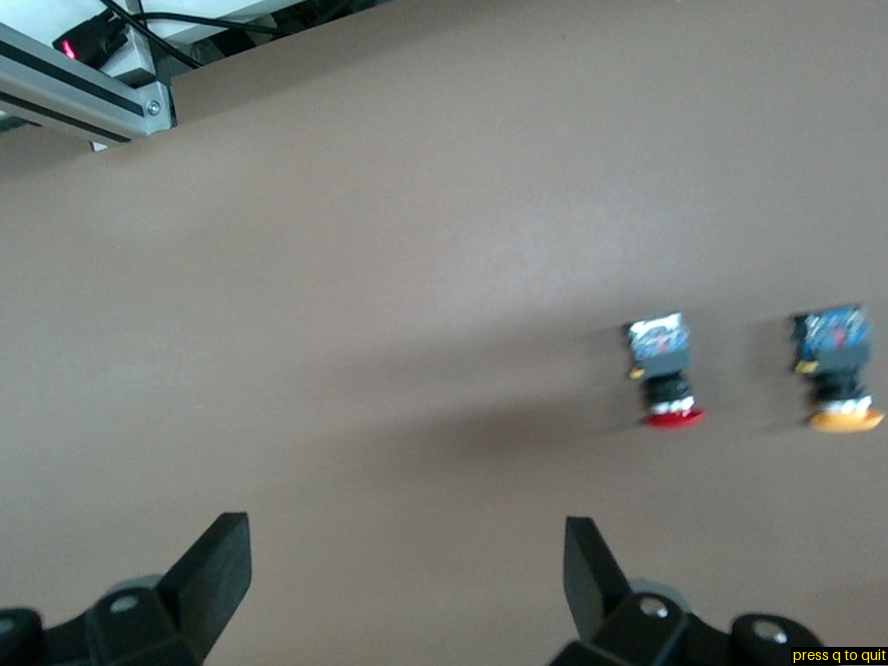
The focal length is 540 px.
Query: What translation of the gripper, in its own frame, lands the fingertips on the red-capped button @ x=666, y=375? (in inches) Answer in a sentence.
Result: The three-part move needed to put the fingertips on the red-capped button @ x=666, y=375 is 6.5 inches right, 0.3 inches up and 8.1 inches forward.
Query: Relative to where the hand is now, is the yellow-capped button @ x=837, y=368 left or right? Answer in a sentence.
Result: Relative to the end effector, the yellow-capped button @ x=837, y=368 falls on the right.
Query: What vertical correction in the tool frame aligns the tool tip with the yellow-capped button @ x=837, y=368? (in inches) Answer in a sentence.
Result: According to the wrist camera, the yellow-capped button @ x=837, y=368 sits relative to the claw's center line at 0.7 inches up.
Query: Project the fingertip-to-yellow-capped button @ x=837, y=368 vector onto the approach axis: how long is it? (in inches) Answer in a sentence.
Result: Looking down the gripper's axis, the fingertips are behind the yellow-capped button @ x=837, y=368 by 7.2 inches.
